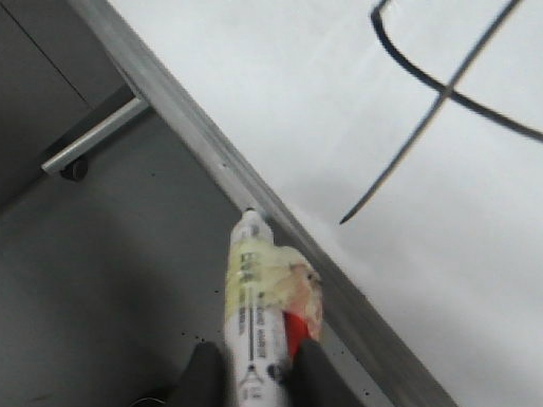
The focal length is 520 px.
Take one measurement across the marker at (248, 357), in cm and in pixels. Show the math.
Actual size ≈ 1.3 cm
Edge pixels: (226, 357), (288, 357)
Apparent size = 288 − 226 = 62 px
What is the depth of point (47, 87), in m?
1.054
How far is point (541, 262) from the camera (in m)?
0.156
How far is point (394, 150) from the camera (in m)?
0.179
